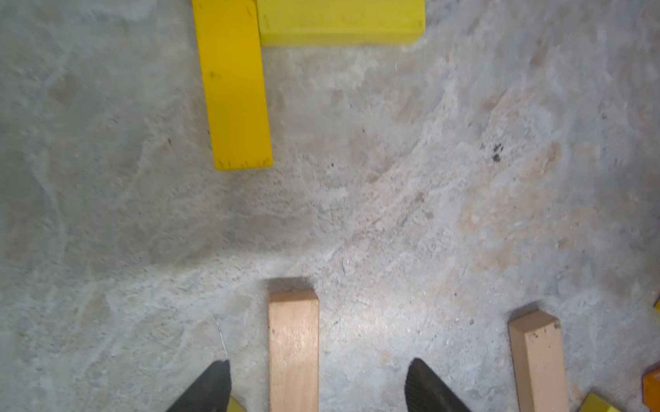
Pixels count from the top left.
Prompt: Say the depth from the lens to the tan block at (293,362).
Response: approximately 14.3 centimeters

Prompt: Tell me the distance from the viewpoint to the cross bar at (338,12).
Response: approximately 13.6 centimeters

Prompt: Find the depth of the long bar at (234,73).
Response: approximately 12.7 centimeters

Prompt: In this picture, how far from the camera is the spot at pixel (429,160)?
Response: approximately 16.3 centimeters

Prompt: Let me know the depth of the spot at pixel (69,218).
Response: approximately 12.3 centimeters

